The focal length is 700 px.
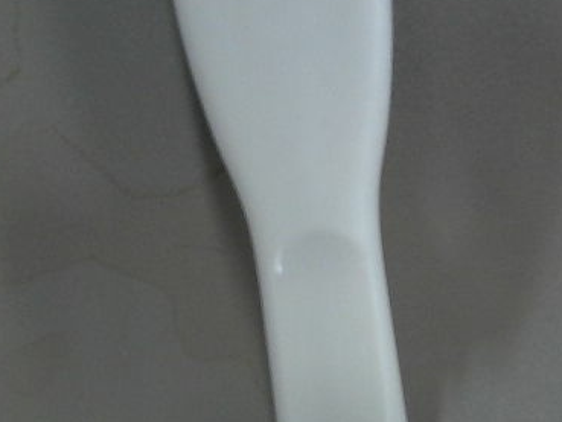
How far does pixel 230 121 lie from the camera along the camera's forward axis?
14.9 centimetres

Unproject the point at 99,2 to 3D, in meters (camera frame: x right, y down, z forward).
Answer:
(-0.043, -0.050, 0.177)

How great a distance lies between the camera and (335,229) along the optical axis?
0.498 ft

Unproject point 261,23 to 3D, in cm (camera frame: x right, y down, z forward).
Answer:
(-0.4, -3.7, 14.2)

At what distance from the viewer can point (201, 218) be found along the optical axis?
18.6 cm

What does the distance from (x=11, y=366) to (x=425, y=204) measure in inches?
4.72

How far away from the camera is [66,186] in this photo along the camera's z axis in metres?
0.18

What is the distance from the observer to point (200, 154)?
0.18 m

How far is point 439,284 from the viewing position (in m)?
0.19

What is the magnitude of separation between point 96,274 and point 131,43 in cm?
6.0

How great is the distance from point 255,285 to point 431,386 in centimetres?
5.8

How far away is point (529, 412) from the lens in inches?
7.67

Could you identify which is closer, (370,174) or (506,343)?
(370,174)

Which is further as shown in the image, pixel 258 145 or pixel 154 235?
pixel 154 235

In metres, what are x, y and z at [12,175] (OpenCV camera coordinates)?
(-0.068, -0.009, 0.184)

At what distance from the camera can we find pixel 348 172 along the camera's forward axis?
0.15 meters

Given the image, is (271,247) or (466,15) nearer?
(271,247)

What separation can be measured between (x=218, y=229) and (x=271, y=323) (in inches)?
1.52

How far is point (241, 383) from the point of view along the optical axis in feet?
0.64
